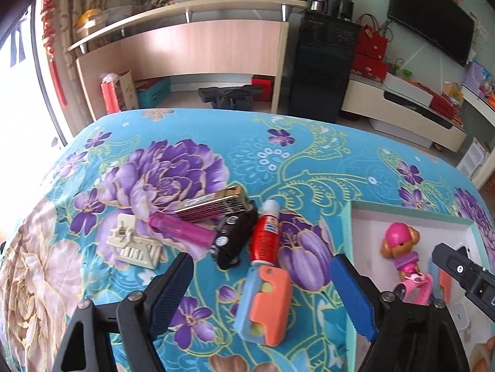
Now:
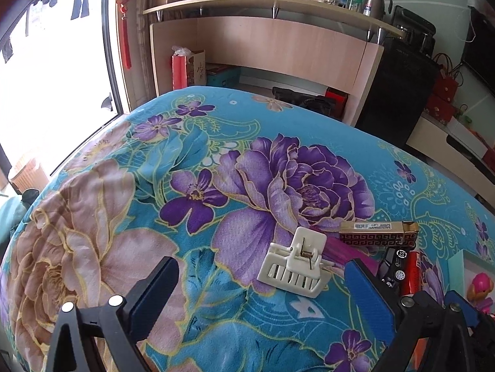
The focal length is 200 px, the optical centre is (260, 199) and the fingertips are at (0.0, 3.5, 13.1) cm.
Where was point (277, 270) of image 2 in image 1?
[121, 249]
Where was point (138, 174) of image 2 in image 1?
[57, 204]
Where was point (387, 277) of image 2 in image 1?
[212, 245]
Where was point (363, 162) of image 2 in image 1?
[227, 141]
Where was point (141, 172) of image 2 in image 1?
[59, 202]
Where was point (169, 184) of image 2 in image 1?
[74, 205]
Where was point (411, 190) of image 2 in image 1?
[284, 153]
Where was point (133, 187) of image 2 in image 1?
[55, 213]
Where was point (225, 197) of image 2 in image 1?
[104, 205]
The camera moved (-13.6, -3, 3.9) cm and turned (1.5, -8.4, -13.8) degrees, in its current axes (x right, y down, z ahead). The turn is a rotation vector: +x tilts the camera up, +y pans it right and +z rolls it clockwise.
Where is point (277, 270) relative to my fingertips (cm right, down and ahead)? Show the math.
Same point in image 1: (121, 249)
Lens distortion: too large to triangulate
Depth by eye: about 14.1 cm
Right of the camera: about 1.3 cm
Down from the camera: about 5.2 cm
Offset = (right, down, depth) - fingertips = (1.3, 5.2, 14.1) - (0.0, 3.5, 13.1) = (1.3, 1.7, 1.0) cm
Would the fingertips close on that exact spot? no
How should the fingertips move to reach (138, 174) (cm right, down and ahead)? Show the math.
Same point in image 1: (57, 204)
Lens distortion: too large to triangulate
Depth by eye: about 18.6 cm
Right of the camera: about -13.2 cm
Down from the camera: about -2.7 cm
Offset = (right, down, depth) - fingertips = (-13.2, -2.7, 18.6) - (0.0, 3.5, 13.1) = (-13.2, -6.2, 5.5) cm
Would the fingertips close on that exact spot? no
